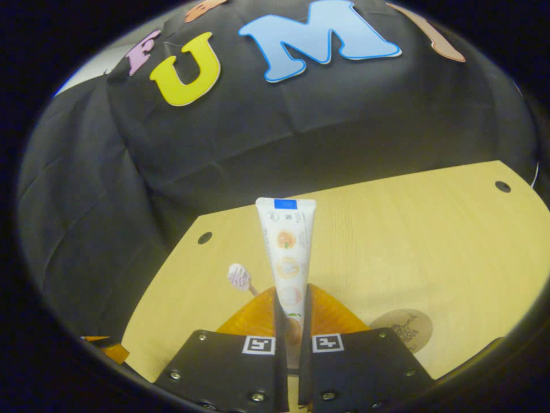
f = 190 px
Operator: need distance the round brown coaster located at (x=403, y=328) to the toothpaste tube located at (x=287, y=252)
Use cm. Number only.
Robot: 20.0
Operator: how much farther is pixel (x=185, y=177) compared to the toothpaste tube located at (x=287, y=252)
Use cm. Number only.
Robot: 58.8
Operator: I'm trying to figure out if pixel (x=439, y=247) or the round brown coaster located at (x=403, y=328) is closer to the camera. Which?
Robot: round brown coaster located at (x=403, y=328)
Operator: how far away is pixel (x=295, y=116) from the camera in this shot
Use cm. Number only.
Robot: 43.6
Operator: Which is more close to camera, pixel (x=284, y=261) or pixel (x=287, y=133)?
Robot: pixel (x=284, y=261)
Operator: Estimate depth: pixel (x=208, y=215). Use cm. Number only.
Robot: 66.8
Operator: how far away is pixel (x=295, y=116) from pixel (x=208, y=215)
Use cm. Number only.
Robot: 49.4
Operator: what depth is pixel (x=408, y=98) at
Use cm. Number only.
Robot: 29.0
